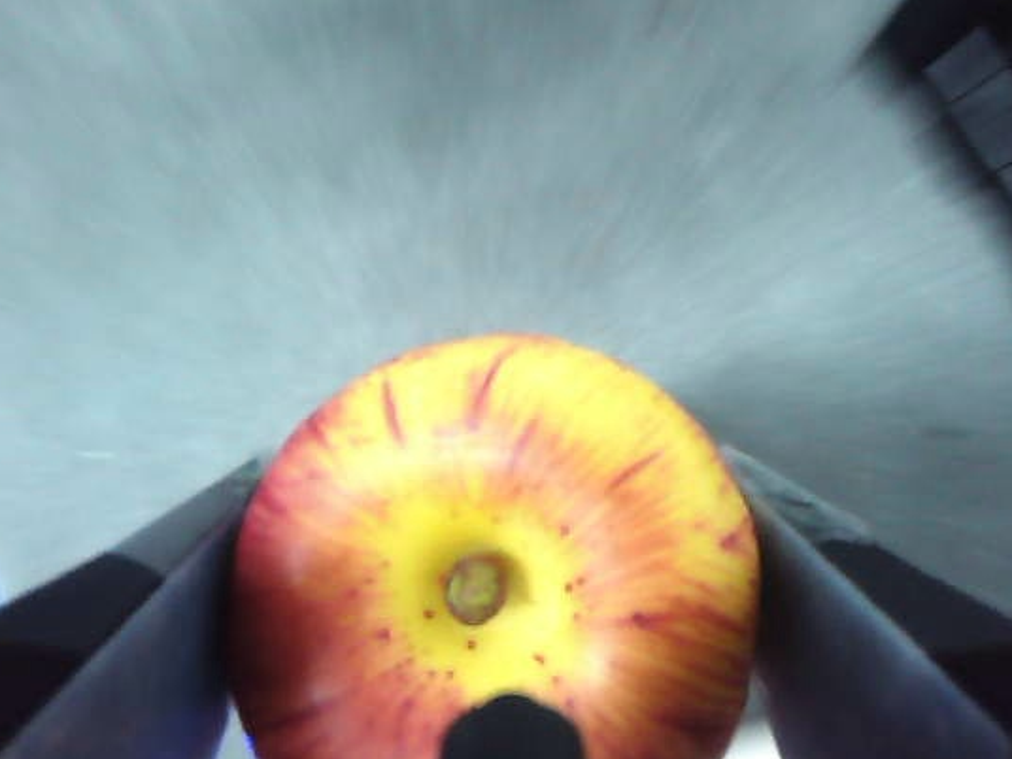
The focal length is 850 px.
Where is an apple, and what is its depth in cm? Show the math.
Pixel: (503, 516)
Edges: (236, 550), (756, 550)
Size in the image = 756 - 236 = 520 px
True size: about 6.1 cm
Depth = focal length * true size / size in the image = 850 * 6.1 / 520 = 10.0 cm
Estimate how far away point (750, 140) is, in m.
0.248
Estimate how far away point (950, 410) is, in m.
0.230
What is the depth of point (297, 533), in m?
0.096
